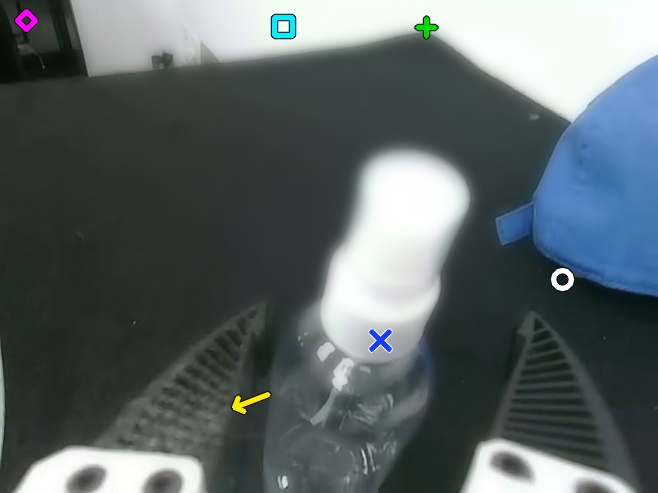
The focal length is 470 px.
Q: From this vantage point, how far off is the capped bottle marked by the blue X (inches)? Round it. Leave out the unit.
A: 4
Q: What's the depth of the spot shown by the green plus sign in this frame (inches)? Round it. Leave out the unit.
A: 22
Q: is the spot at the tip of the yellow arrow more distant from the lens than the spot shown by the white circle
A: no
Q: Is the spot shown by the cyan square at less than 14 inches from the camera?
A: no
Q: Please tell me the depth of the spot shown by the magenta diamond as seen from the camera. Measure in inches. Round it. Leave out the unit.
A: 57
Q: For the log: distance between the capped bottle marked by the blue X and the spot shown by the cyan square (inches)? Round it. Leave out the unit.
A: 33
